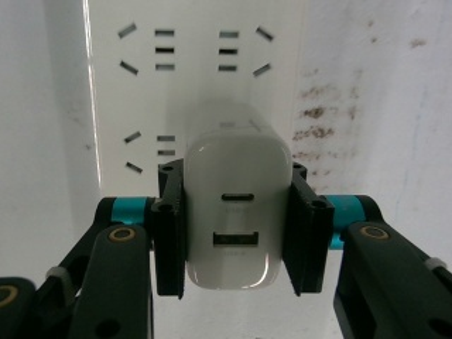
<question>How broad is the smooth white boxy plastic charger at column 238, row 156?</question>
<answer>2.9 centimeters</answer>
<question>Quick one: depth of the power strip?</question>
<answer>12.2 centimeters</answer>
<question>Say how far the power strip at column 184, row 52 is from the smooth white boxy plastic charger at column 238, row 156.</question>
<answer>5.9 centimeters</answer>
